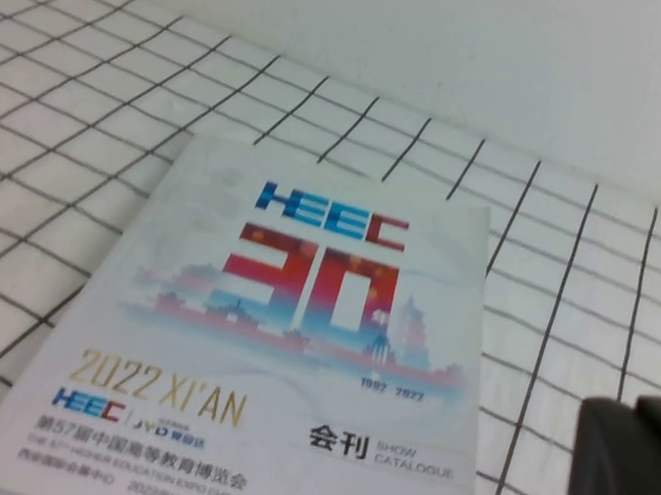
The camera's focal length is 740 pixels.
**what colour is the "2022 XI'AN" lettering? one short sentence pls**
The lettering is gold.

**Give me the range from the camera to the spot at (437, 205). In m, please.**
0.53 metres

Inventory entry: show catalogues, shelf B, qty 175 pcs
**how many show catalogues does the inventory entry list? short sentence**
The entry lists 175 pcs.

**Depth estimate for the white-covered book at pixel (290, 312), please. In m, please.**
0.42 metres

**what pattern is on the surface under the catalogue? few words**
black grid lines on white

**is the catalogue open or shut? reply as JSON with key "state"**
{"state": "shut"}

